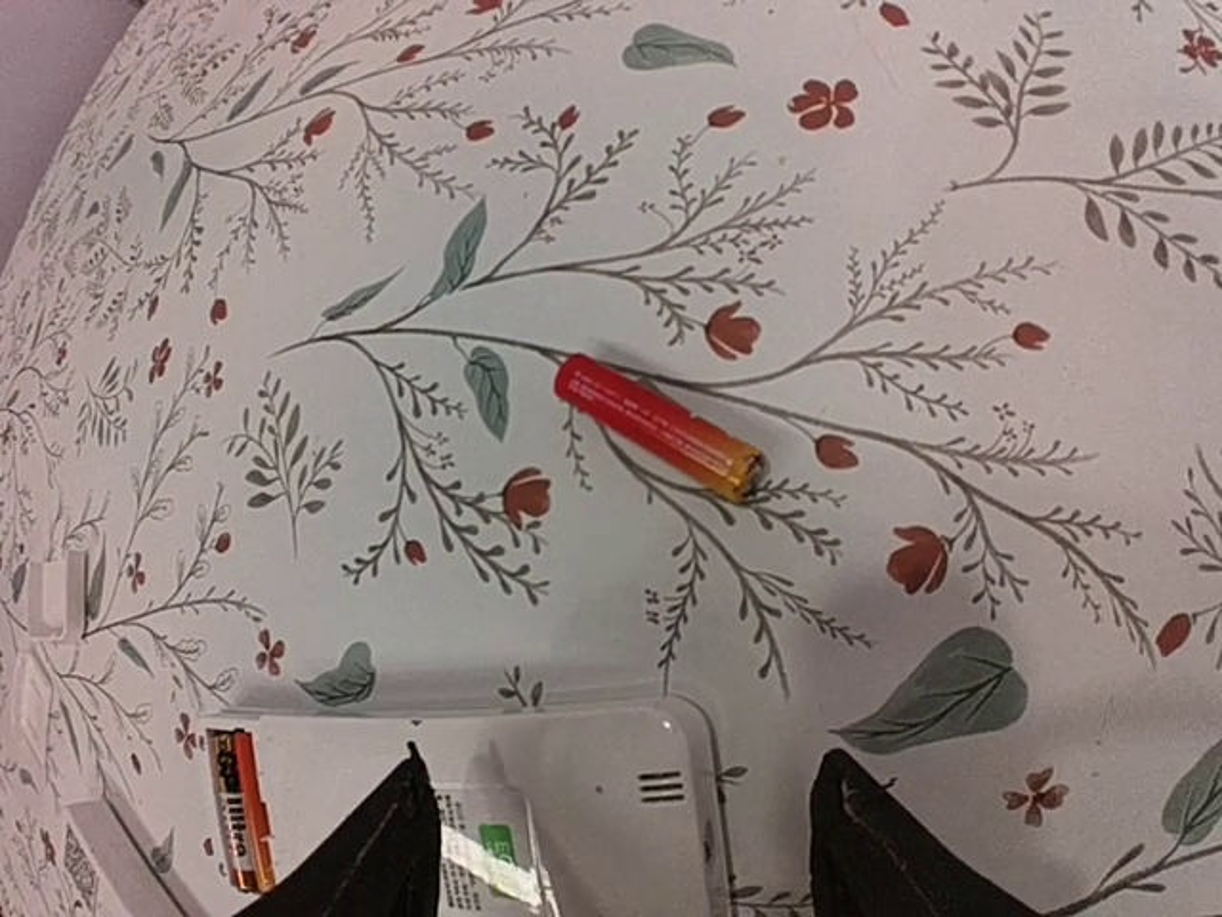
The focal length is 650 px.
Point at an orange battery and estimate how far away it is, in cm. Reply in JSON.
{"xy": [659, 425], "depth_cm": 11.6}
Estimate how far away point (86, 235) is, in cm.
27.5
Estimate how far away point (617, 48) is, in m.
0.153
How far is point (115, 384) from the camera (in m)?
0.216
